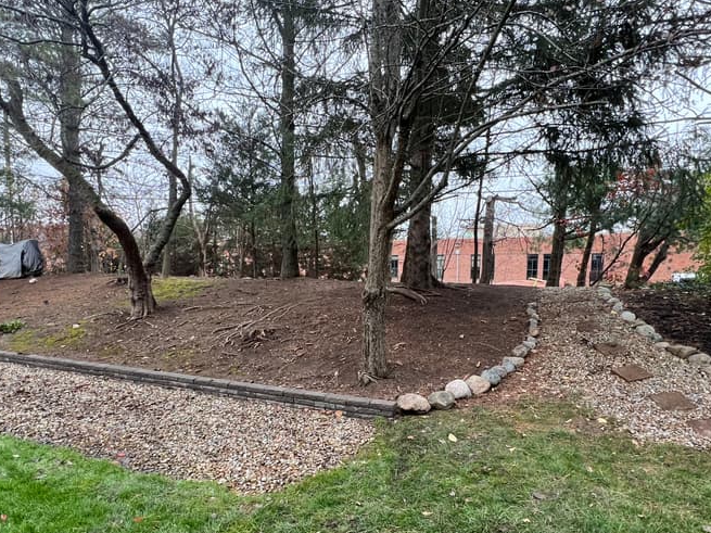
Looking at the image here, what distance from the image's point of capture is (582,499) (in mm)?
2294

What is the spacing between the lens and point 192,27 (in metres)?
5.28

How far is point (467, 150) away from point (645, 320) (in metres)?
3.18

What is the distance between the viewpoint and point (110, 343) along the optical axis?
588cm

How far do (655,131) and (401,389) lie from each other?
425 centimetres

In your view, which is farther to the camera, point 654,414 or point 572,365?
point 572,365

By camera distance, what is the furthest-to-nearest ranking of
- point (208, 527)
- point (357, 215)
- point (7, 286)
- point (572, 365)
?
1. point (7, 286)
2. point (357, 215)
3. point (572, 365)
4. point (208, 527)

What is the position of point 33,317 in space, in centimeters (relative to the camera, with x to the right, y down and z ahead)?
(-536, 93, 726)

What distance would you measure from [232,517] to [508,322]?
176 inches

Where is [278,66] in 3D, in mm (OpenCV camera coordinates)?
(-788, -2003, 4877)

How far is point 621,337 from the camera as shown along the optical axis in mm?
5021

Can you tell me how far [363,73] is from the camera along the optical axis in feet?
16.3

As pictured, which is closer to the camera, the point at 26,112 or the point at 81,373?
the point at 81,373

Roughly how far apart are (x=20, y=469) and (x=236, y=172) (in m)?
6.41

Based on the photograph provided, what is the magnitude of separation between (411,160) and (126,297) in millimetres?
5370

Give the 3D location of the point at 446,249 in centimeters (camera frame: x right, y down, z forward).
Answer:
(379, -51, 1795)

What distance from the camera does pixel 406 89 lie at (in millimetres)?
3914

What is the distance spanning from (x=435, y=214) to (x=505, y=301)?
4.20 metres

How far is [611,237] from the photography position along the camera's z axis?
14946mm

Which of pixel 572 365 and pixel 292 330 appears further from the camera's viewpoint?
pixel 292 330

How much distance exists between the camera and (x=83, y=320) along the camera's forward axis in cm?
673

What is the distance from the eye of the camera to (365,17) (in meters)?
4.91

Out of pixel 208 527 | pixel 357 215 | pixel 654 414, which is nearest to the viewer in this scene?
pixel 208 527
